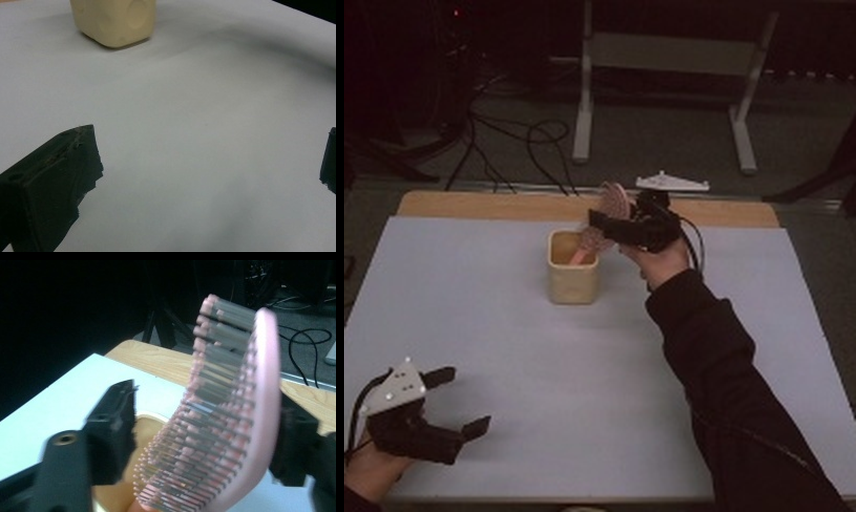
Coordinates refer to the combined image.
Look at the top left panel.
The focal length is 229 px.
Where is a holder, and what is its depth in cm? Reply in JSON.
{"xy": [113, 20], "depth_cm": 25.3}
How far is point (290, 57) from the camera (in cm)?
34.9
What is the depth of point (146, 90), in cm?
23.8
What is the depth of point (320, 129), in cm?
23.9
